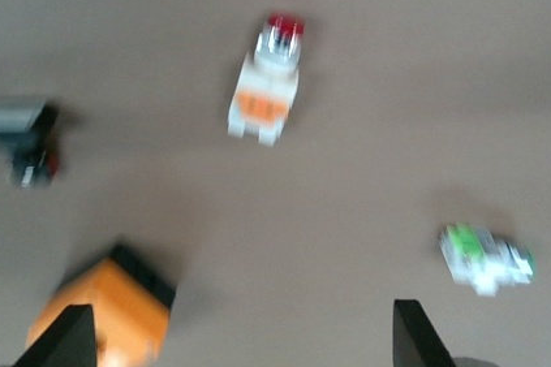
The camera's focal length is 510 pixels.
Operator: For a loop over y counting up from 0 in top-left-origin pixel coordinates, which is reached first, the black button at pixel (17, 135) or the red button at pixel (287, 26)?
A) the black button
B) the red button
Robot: B
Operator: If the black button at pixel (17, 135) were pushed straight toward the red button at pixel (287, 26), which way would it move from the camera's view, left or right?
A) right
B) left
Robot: A
